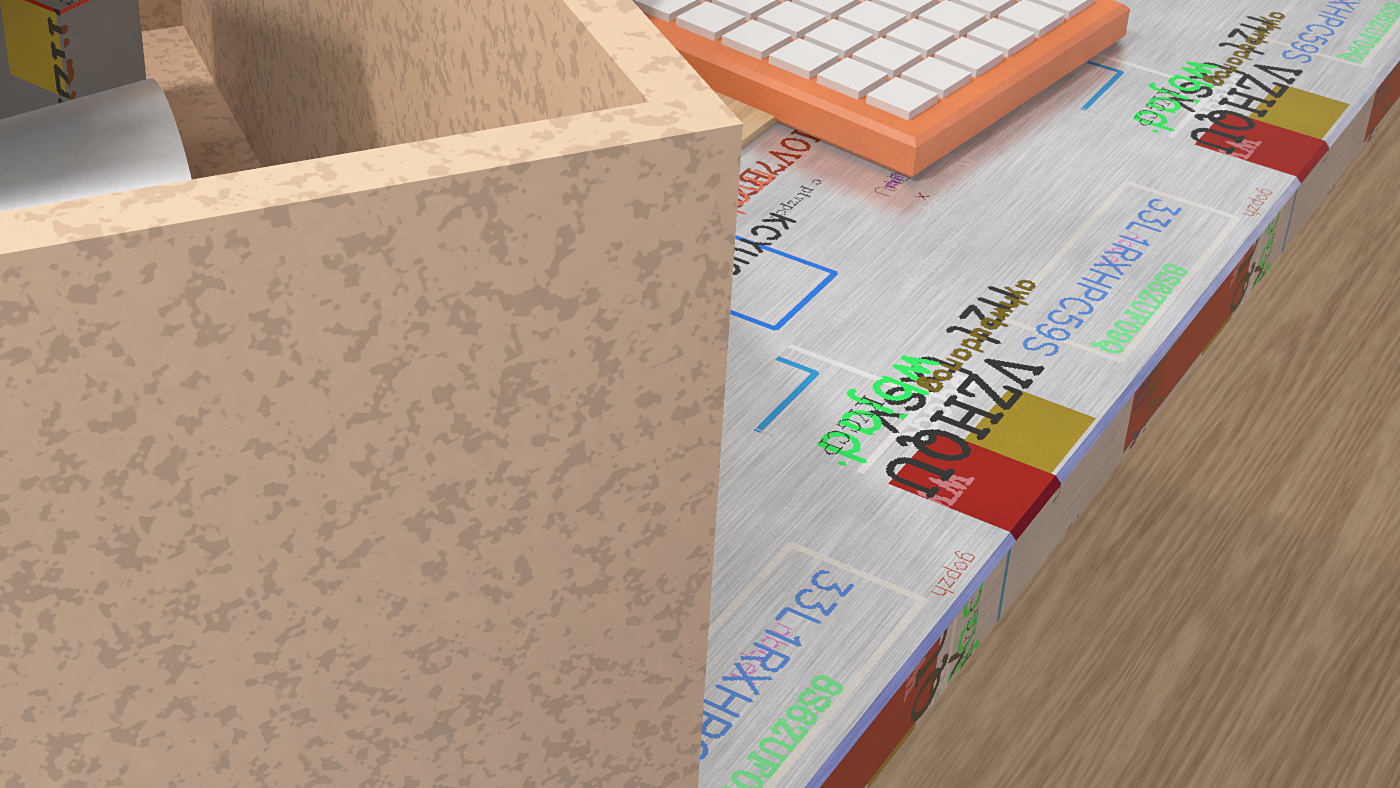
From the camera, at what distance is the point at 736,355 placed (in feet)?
2.054

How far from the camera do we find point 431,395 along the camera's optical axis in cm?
38.2

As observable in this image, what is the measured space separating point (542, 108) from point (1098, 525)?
4.716 feet

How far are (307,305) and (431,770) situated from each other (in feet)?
0.362

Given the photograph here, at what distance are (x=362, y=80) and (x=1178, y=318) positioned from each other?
0.244m

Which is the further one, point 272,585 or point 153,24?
point 153,24

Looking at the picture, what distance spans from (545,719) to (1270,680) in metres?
1.331

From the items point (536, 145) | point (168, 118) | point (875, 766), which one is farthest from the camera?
point (168, 118)

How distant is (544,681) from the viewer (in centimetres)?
43.1

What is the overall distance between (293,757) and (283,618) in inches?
1.31

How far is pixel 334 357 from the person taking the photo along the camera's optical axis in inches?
14.55

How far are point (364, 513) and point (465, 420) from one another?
0.077 feet

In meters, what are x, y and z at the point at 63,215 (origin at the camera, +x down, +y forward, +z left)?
(-0.027, 0.344, 0.095)

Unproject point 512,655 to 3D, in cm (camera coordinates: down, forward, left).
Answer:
(4.8, 42.4, 3.4)

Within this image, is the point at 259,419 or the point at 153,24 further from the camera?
the point at 153,24

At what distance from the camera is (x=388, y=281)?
366 mm

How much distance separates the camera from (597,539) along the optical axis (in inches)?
16.38

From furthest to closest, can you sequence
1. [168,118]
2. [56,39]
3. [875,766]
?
[56,39]
[168,118]
[875,766]

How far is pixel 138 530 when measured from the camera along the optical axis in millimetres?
373

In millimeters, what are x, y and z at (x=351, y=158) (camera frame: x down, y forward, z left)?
(-37, 362, 55)

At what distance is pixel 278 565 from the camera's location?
1.276 ft

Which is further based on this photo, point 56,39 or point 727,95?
point 727,95

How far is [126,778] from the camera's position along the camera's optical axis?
0.402 m
